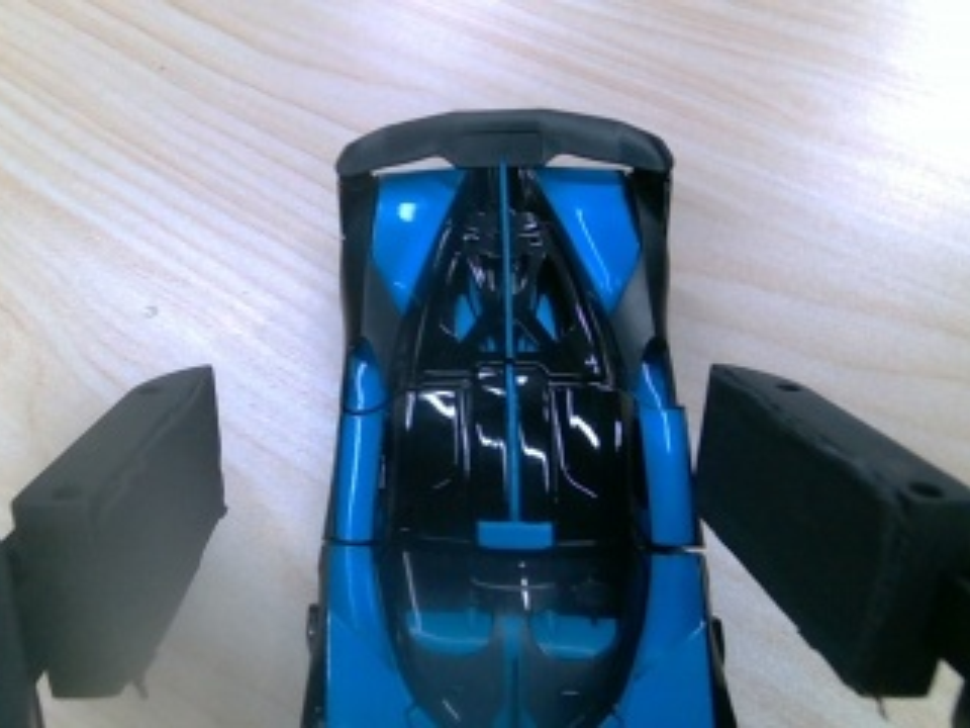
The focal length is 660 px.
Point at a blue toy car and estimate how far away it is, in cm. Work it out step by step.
Location: (513, 611)
Edge pixels: (341, 420), (683, 420)
Apparent size = 683 − 341 = 342 px
Real size ≈ 4.8 cm
Distance = focal length × real size ÷ apparent size = 660 × 4.8 ÷ 342 = 9.3 cm
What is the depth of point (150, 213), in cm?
17.6
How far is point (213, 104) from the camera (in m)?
0.192
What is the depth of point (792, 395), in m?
0.082
